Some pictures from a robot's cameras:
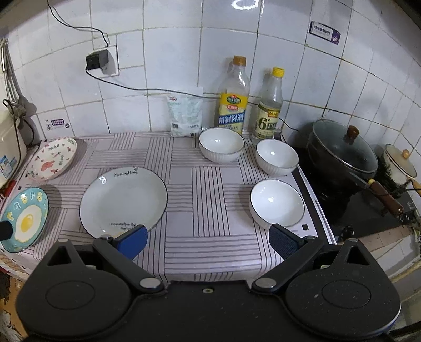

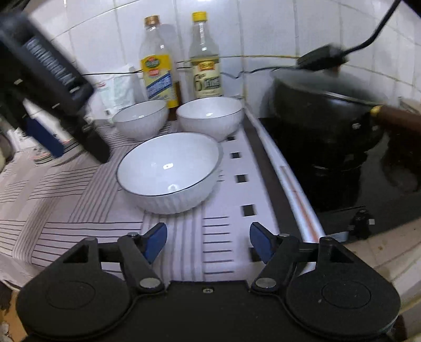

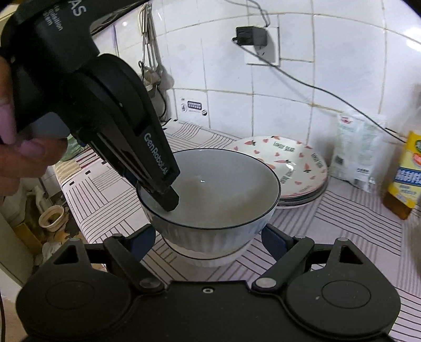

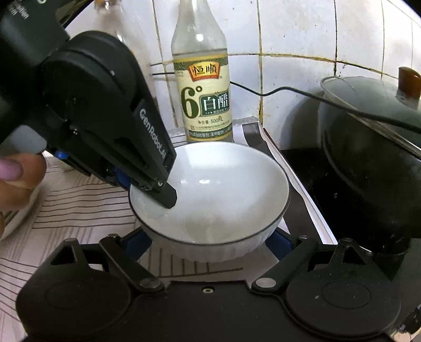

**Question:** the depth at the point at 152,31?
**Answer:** I'd say 229 millimeters.

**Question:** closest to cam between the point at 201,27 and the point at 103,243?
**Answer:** Looks like the point at 103,243.

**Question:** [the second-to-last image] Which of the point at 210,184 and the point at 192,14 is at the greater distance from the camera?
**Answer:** The point at 192,14, by depth.

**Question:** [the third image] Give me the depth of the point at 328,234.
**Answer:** Roughly 253 millimeters from the viewpoint.

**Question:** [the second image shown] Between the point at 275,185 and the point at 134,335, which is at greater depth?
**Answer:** The point at 275,185 is the farther one.

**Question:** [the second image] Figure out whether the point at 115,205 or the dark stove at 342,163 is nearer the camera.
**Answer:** Should be the point at 115,205.

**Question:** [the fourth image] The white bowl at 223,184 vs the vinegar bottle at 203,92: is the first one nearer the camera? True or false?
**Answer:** True.

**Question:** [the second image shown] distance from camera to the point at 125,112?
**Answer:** Maybe 406 millimeters.

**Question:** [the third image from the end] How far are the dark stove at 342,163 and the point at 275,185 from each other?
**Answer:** Close to 183 millimeters.

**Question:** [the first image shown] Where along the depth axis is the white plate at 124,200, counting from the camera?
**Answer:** Roughly 421 millimeters.

